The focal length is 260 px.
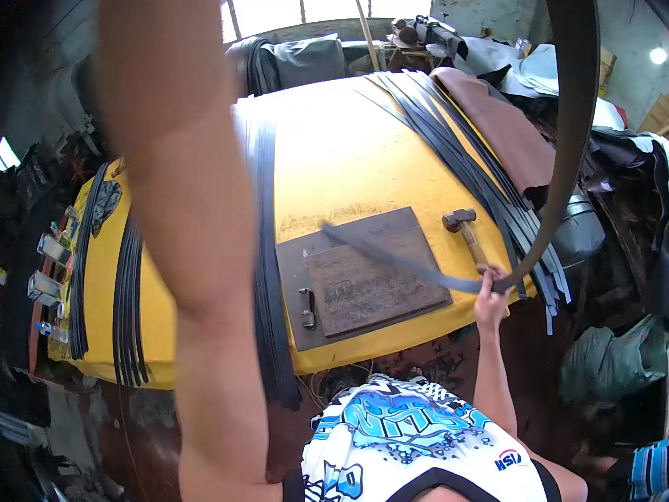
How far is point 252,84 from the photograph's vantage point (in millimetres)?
1519

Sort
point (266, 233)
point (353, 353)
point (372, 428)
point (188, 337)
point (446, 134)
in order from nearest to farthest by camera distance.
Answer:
1. point (188, 337)
2. point (372, 428)
3. point (353, 353)
4. point (266, 233)
5. point (446, 134)

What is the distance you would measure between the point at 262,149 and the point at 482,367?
3.182 feet

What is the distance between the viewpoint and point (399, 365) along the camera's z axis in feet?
4.252

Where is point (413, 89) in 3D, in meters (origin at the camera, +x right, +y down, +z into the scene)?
(0.370, -0.799, 1.040)

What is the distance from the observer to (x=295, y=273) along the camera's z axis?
664 millimetres

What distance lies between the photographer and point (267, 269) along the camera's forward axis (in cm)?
68.1

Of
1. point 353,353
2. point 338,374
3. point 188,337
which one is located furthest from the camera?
point 338,374

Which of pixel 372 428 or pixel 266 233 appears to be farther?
pixel 266 233

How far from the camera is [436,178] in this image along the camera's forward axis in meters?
0.773

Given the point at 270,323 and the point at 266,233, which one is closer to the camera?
the point at 270,323

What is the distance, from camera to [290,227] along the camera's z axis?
74.3cm

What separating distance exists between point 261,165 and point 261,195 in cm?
15.1

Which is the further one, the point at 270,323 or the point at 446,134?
the point at 446,134

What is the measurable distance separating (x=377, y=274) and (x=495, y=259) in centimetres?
33.4

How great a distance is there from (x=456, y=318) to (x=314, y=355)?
0.367 meters

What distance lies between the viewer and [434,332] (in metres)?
0.590

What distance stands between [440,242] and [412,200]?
165 mm

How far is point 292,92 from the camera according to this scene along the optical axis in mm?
1104

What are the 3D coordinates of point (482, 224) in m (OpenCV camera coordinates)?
(0.432, -0.081, 0.666)

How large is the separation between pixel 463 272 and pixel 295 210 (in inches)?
20.18

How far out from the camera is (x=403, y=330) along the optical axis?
589 mm

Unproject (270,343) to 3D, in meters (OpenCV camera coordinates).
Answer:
(-0.157, 0.222, 0.583)
